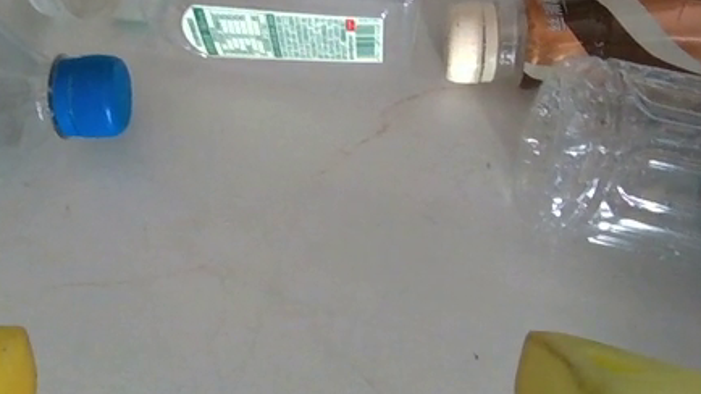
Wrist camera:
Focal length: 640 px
Question: I want a half-size crop that includes the brown bottle at (661, 23). Which half do I discard, left or right?
Answer: Left

Question: If only the right half of the picture were blacked out, would the brown bottle at (661, 23) be mostly blacked out too?
Answer: Yes

